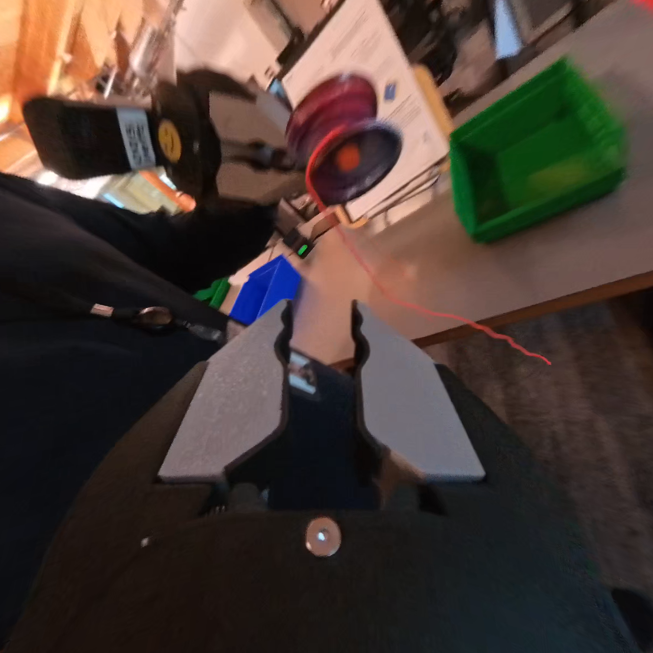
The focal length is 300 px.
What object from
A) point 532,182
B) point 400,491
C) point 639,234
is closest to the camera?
point 400,491

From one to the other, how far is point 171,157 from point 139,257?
23.1 centimetres

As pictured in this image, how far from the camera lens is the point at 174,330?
0.289 metres

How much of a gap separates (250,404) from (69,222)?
397mm

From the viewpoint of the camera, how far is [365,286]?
0.767 metres

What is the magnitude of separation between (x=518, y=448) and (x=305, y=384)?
0.280m

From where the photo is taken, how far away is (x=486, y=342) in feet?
4.237

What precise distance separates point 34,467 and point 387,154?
28.0 centimetres

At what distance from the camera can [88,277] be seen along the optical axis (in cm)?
27.9

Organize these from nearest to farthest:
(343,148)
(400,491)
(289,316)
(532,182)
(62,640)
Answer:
(62,640), (400,491), (289,316), (343,148), (532,182)

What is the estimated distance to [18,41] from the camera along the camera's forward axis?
3.768 m

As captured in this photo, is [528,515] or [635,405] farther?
[635,405]

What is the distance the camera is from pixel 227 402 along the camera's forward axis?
0.259 ft

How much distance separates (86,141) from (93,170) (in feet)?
0.054

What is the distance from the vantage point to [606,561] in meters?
0.761

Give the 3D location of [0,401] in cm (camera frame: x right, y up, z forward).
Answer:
(-20.6, -4.7, 18.5)

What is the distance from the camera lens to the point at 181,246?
441mm

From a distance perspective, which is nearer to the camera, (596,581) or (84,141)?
(596,581)

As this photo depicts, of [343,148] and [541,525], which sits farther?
[343,148]

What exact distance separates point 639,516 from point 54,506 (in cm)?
118.8

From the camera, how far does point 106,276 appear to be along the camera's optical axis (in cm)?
29.3

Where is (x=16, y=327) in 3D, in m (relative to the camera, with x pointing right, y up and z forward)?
(-0.232, -0.001, 0.220)

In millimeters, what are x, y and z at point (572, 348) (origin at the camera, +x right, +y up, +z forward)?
(863, -78, 1066)
